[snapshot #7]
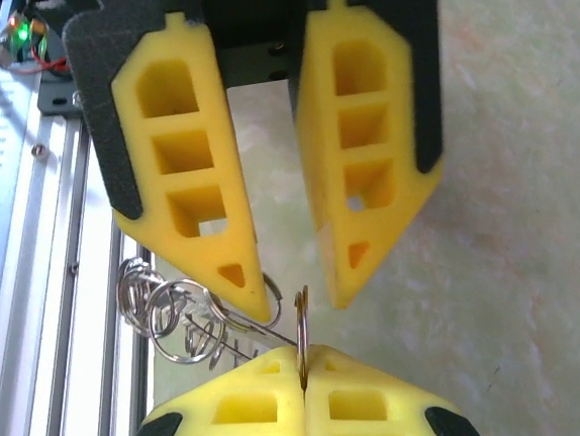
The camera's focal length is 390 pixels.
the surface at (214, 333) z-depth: 10.2 in
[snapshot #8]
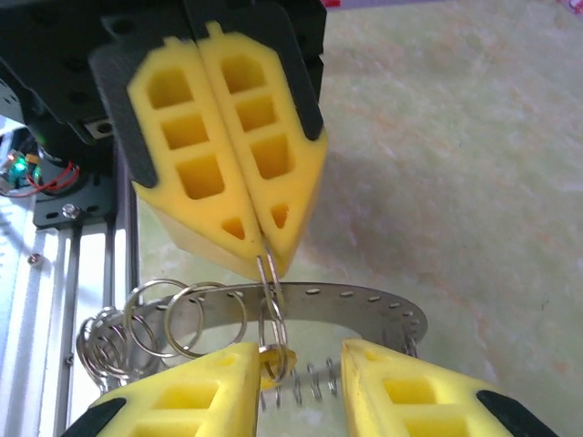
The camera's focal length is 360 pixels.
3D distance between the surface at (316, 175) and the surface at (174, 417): 2.5 in
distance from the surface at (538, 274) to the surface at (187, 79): 13.8 in
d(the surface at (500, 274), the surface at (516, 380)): 3.6 in
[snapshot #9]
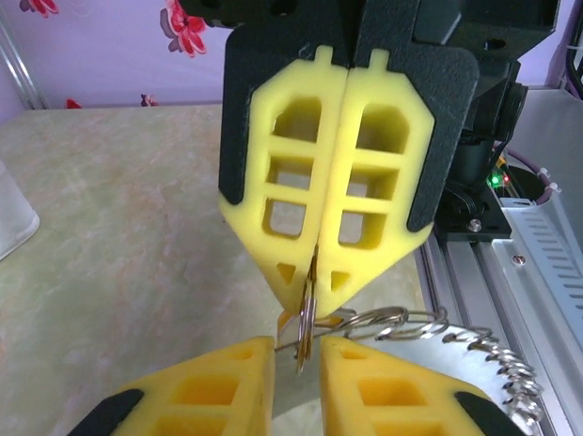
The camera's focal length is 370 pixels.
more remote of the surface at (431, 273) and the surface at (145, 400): the surface at (431, 273)
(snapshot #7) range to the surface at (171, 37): 2.9 in
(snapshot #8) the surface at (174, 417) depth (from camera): 2.3 in
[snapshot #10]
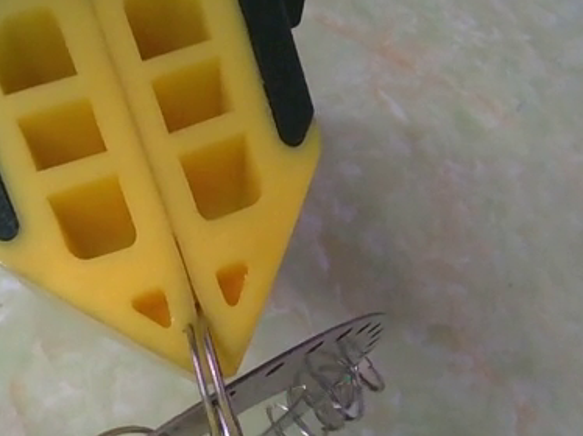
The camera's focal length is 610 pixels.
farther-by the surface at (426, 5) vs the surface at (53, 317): 7.0 in
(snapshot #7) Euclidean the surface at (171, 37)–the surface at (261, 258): 8.5 in
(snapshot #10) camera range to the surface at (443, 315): 13.1 in
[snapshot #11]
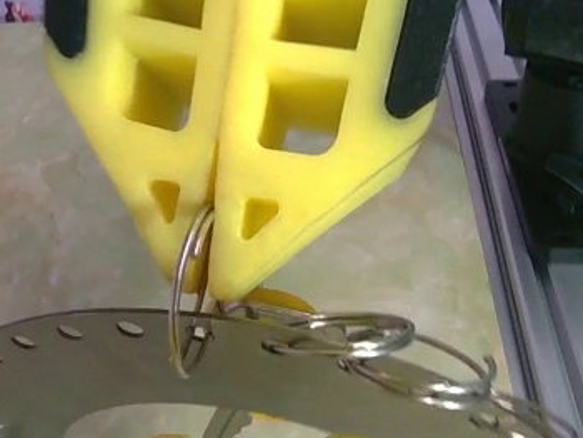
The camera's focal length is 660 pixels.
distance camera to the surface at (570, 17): 13.5 in
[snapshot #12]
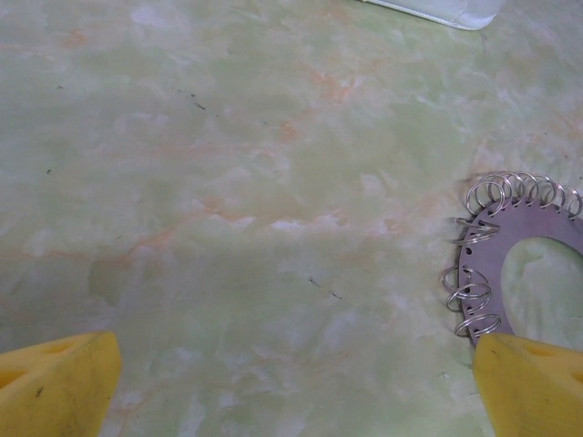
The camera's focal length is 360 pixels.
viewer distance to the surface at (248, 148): 7.5 in
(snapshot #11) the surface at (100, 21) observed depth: 3.2 in
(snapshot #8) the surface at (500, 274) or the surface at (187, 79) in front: the surface at (187, 79)
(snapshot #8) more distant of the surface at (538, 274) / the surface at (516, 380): the surface at (538, 274)
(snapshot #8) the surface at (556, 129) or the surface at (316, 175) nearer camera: the surface at (316, 175)
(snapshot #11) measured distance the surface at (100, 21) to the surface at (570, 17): 12.6 in
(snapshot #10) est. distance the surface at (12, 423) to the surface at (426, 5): 15.3 in
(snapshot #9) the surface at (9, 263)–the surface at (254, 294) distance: 10.5 in
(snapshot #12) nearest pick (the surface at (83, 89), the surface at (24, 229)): the surface at (24, 229)
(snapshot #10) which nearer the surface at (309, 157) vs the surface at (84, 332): the surface at (309, 157)
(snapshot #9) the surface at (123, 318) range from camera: 12.3 in
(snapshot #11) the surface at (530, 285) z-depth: 14.0 in
